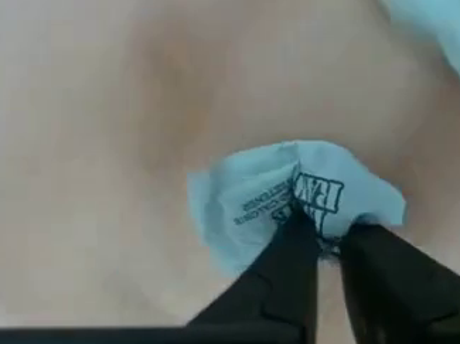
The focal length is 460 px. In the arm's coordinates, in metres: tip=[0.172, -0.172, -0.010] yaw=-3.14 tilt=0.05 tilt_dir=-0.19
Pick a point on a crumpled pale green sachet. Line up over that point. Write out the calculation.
Crumpled pale green sachet: at (292, 198)
Spot straight below the gripper: (322, 211)
Offset right in the image ~ -0.007 m
Offset up in the image ~ 0.007 m
Image right, in the arm's axes = (cos(yaw), sin(yaw)) = (cos(-3.14), sin(-3.14)) = (-1.000, -0.002)
Image up, in the arm's axes = (-sin(yaw), cos(yaw)) = (0.002, -1.000)
Move = offset right * image right + offset up * image up = -0.007 * (-1.000, -0.002) + 0.007 * (0.002, -1.000) = (0.007, -0.007) m
New position = tip + move = (0.172, -0.172) + (0.007, -0.007) = (0.179, -0.179) m
Distance to move = sqrt(0.007**2 + (-0.007)**2) = 0.010 m
Already lined up (within 0.02 m)? 0.010 < 0.02, so yes
